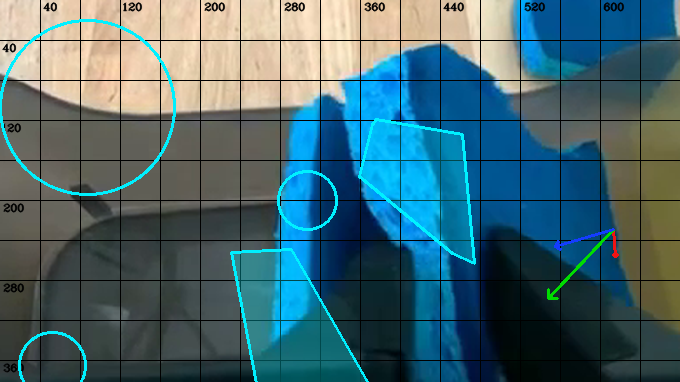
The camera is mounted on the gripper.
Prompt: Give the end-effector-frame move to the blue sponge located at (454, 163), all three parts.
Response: 0.2 cm left, 2.1 cm up and 0.9 cm back.

